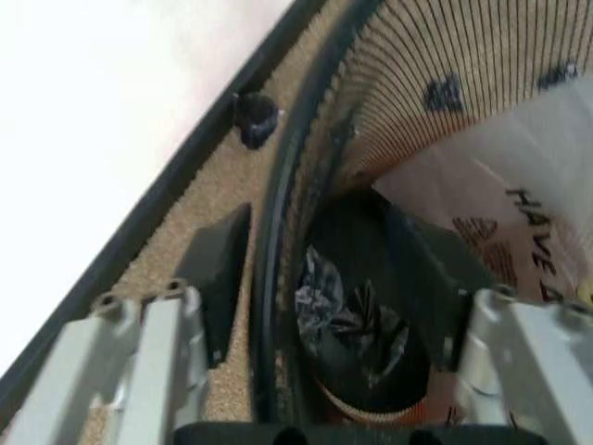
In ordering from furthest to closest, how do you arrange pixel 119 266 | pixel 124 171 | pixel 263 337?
pixel 119 266
pixel 124 171
pixel 263 337

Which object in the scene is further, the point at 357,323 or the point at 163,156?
the point at 357,323

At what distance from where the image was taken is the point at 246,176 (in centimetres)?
36.2

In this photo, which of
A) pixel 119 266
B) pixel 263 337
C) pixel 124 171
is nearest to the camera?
pixel 263 337

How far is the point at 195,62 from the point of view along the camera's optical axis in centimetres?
26.1

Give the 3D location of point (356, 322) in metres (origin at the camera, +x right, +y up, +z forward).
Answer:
(0.070, -0.085, 0.348)

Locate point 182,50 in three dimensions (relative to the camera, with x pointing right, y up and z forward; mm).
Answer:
(-99, 113, 259)

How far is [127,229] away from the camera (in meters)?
0.292

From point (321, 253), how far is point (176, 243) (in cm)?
16.9

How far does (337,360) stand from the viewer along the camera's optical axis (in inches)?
13.56

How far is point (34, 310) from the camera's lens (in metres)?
0.248

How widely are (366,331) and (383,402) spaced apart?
0.061 meters

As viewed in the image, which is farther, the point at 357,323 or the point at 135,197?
the point at 357,323

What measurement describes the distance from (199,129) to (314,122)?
0.223 metres

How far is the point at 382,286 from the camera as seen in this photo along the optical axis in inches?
13.92

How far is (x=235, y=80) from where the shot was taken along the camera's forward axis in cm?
30.7

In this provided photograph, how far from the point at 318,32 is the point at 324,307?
0.261 meters

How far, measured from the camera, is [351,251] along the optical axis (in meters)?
0.359

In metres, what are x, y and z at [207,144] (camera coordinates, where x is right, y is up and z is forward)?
(-0.097, 0.066, 0.327)

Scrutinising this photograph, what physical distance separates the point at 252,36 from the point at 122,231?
189 millimetres

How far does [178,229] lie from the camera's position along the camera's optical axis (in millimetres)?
349
